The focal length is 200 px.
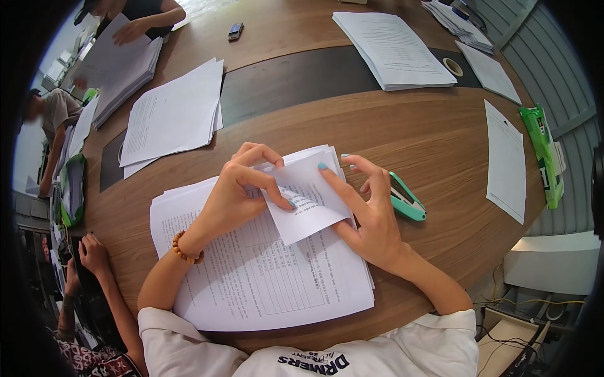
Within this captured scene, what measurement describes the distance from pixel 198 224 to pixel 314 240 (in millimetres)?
134

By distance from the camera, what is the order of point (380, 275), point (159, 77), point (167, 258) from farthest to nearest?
point (159, 77)
point (380, 275)
point (167, 258)

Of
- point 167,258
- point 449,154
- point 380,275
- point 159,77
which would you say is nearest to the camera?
point 167,258

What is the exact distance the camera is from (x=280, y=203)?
0.20m

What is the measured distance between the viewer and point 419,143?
0.992 ft

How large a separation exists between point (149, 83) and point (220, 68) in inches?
10.54

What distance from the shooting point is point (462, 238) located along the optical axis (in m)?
0.27

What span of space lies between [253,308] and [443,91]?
54.9 cm

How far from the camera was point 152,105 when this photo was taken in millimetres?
328

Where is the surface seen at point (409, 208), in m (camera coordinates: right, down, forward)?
(0.149, 0.027, 0.266)

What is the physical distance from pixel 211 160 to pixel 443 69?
54.7 centimetres

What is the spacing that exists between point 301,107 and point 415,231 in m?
0.28

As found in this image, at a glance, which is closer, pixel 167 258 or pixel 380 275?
pixel 167 258

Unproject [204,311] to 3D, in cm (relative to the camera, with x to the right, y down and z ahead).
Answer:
(-15.2, 17.2, 20.8)

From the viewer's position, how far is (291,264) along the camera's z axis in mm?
220

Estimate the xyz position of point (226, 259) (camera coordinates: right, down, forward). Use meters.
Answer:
(-0.108, 0.088, 0.223)

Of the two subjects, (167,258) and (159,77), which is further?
(159,77)

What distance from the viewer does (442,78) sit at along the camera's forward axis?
308mm

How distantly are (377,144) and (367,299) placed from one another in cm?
23.7

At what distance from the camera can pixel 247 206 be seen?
19.2 centimetres

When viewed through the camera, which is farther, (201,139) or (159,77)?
(159,77)

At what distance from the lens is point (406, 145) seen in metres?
0.30

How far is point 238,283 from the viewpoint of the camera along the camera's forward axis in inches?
8.56
